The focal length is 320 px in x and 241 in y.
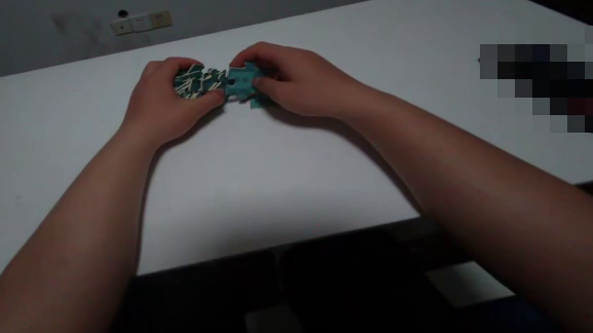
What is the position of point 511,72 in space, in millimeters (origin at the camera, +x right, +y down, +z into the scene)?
(248, -152, 441)

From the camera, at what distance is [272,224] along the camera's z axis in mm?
323

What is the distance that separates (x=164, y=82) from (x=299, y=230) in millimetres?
242

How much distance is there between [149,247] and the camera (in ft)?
0.982

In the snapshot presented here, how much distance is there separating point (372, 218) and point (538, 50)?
321mm

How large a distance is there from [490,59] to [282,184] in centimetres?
33.6

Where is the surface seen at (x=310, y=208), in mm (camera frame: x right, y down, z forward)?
(10, 51, 334)

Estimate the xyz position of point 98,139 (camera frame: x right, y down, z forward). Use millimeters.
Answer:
(-237, -39, 339)

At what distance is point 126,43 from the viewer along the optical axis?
107.0 cm

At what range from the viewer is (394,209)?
1.128ft

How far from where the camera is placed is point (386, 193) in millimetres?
349

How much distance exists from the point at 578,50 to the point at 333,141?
0.278m

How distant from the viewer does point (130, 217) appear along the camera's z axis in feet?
0.911

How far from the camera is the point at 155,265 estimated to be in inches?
11.66

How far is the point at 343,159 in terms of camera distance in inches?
14.46

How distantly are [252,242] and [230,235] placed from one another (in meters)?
0.022

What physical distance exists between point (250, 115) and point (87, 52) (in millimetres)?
1145

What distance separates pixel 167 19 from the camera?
41.61 inches
